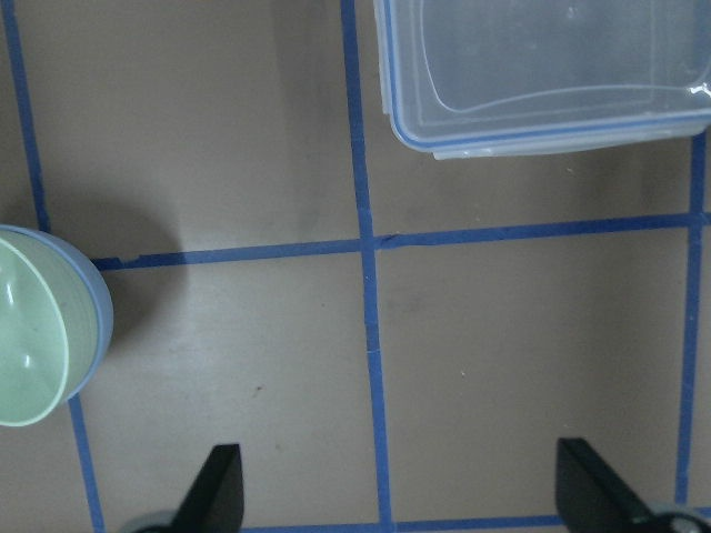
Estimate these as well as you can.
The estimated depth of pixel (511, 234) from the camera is 379 millimetres.
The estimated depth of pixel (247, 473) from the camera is 426 millimetres.
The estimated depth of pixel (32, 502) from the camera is 441 millimetres.
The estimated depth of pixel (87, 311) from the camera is 339 millimetres.
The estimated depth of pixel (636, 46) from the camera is 301 millimetres.
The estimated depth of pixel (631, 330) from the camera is 387 millimetres.
